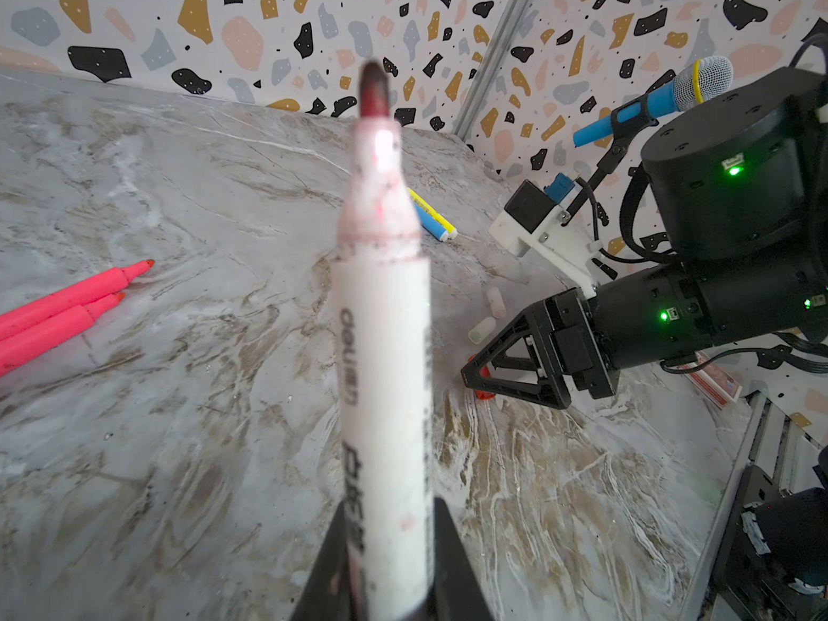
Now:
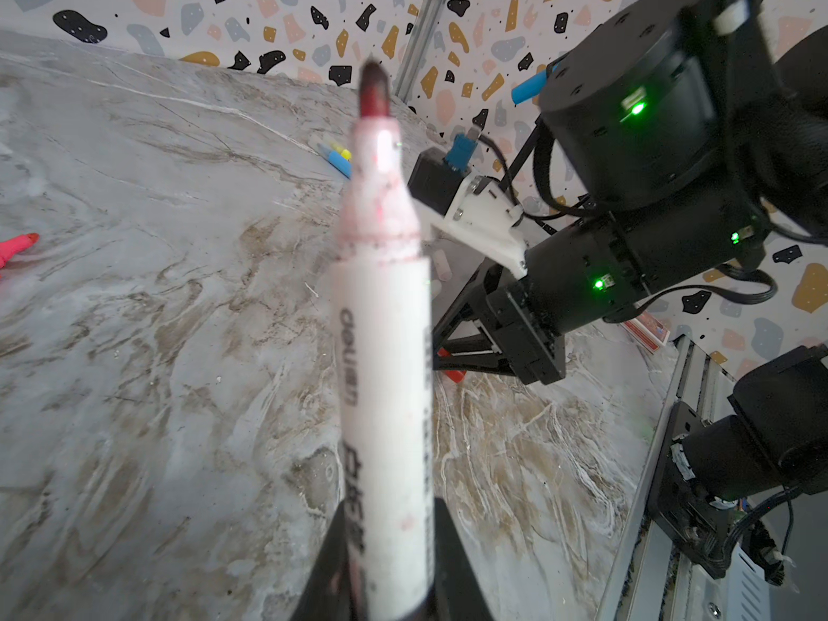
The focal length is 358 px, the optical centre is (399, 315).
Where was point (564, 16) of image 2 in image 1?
[630, 62]
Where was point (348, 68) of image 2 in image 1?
[412, 110]
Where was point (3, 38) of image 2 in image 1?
[134, 94]
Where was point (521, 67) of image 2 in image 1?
[583, 109]
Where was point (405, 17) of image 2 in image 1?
[469, 63]
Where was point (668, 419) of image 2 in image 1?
[739, 483]
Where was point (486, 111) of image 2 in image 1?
[545, 151]
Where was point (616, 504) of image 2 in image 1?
[676, 570]
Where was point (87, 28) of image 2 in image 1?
[197, 82]
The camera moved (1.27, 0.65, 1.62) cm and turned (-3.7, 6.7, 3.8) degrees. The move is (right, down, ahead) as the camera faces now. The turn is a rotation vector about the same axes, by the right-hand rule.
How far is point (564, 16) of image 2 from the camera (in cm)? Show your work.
Same point in image 1: (630, 62)
Lens distortion: small, but non-square pixels can throw off triangulation
Depth ≈ 58.5 cm
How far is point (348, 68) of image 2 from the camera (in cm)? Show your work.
Same point in image 1: (412, 110)
Lens distortion: small, but non-square pixels can throw off triangulation
Depth ≈ 69.4 cm
